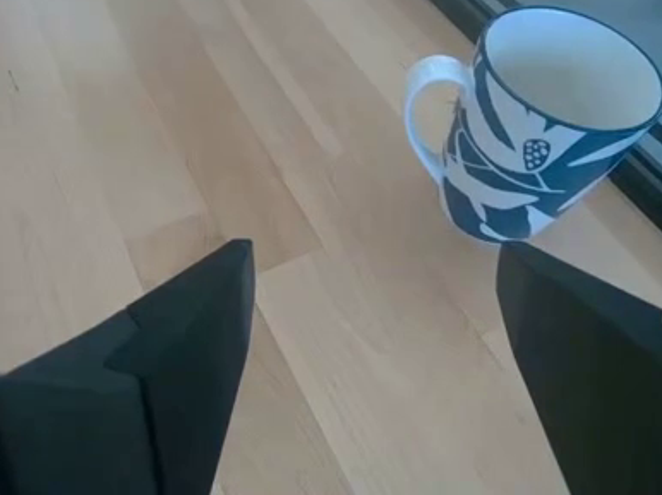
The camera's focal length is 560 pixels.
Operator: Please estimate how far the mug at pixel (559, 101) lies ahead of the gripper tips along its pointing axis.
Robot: approximately 20.0 centimeters
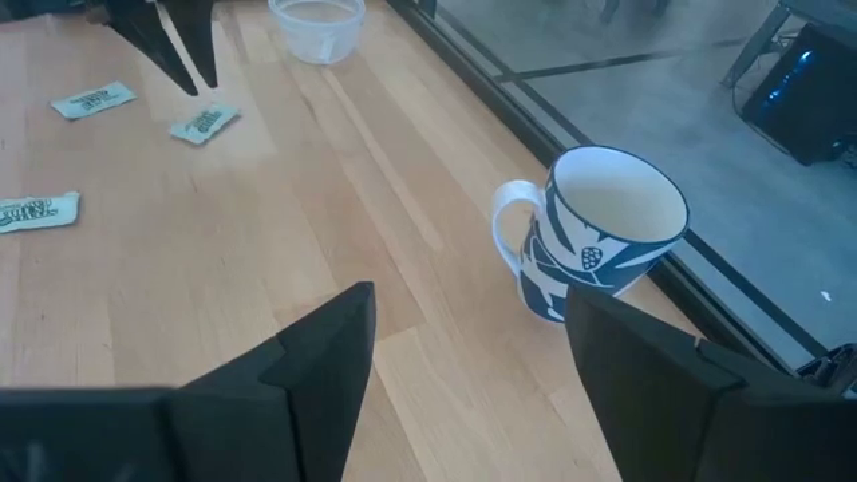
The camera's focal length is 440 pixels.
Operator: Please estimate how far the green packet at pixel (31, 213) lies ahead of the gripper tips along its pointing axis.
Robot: approximately 20.3 centimeters
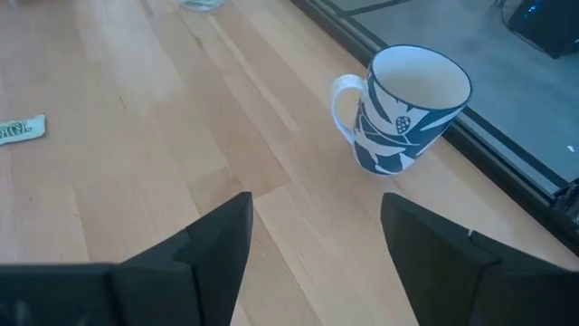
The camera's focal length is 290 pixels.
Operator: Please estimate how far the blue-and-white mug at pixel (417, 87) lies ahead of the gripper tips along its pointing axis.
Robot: approximately 20.0 centimeters
